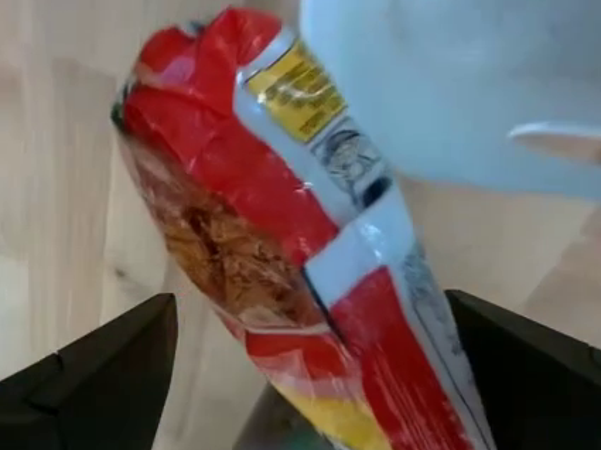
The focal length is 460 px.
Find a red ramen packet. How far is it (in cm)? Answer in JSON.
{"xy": [272, 194], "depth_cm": 6.9}
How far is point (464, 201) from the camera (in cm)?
16.2
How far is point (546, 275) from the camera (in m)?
0.166
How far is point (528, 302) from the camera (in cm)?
17.3
